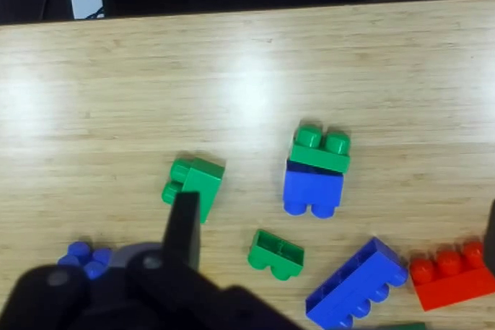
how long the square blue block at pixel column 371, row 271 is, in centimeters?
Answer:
approx. 13.3 cm
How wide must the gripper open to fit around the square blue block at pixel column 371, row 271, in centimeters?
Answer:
approx. 5.9 cm
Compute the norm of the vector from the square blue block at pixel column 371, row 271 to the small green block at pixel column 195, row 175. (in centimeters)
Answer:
approx. 23.7 cm
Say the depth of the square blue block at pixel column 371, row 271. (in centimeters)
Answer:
approx. 62.5 cm
